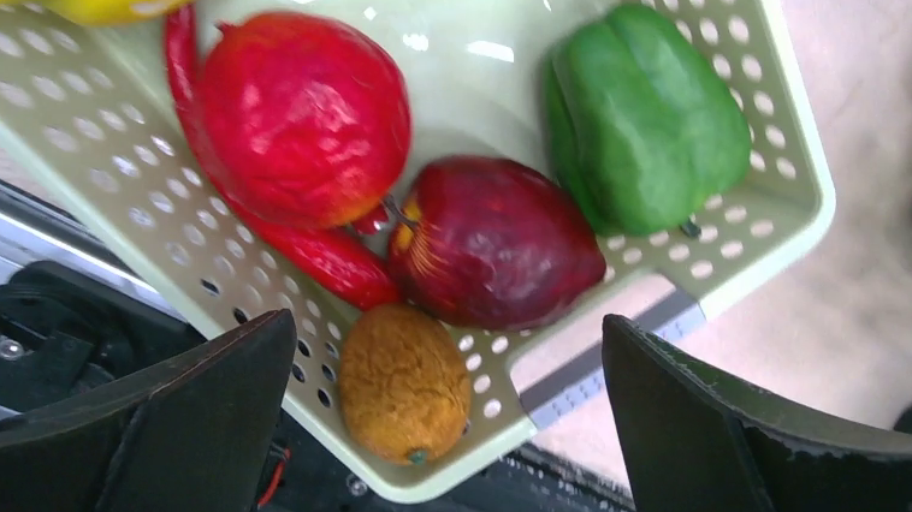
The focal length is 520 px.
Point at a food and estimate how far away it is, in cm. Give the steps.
Location: (403, 375)
Edge pixels: (404, 305), (404, 463)
Apparent size = 463 - 305 = 158 px
Physical size ≈ 5.9 cm
Depth = focal length × physical size / apparent size = 520 × 5.9 / 158 = 19.4 cm
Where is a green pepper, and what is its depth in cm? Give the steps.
Location: (651, 141)
Edge pixels: (570, 36), (699, 208)
Apparent size = √((699 - 570)² + (208 - 36)²) = 215 px
Physical size ≈ 8.1 cm
Depth = focal length × physical size / apparent size = 520 × 8.1 / 215 = 19.6 cm
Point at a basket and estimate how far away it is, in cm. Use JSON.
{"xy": [59, 83], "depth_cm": 16.1}
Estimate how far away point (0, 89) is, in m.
0.14
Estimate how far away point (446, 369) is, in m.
0.20
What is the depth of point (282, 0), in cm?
20.5
